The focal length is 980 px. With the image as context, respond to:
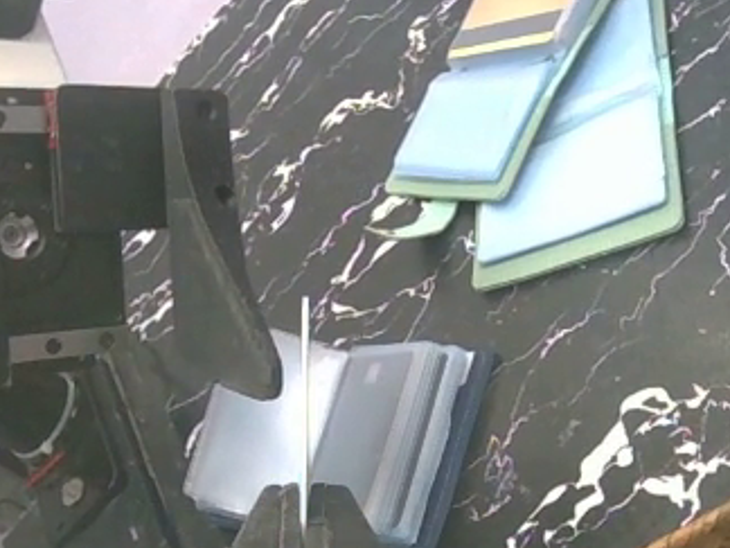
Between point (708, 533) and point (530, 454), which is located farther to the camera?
point (530, 454)

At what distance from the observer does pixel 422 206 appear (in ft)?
1.781

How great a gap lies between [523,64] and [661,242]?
5.38 inches

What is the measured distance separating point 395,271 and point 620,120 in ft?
0.455

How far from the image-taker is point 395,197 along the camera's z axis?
22.23 inches

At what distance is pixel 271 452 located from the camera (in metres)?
0.484

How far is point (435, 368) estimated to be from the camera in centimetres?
45.1

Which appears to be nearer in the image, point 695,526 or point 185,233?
point 695,526

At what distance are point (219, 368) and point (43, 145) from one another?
0.324 ft

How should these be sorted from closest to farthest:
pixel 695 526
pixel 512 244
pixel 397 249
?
pixel 695 526 → pixel 512 244 → pixel 397 249

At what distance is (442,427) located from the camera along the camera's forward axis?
0.439m

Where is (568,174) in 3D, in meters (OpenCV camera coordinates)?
(0.096, -0.046, 0.477)

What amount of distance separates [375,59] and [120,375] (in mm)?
269

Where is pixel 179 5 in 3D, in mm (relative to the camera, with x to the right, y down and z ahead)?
(-162, -230, 864)

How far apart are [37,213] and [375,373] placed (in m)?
0.192

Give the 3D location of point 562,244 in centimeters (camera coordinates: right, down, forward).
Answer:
(9.1, -1.3, 46.0)

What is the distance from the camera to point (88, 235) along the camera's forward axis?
1.146 feet

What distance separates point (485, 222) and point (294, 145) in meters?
0.207

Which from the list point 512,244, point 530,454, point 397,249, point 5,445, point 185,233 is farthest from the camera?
point 5,445

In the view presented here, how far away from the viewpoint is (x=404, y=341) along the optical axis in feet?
1.647

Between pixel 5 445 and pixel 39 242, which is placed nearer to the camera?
pixel 39 242

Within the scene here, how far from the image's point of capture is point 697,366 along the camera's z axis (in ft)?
1.285

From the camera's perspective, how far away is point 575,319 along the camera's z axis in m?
0.442
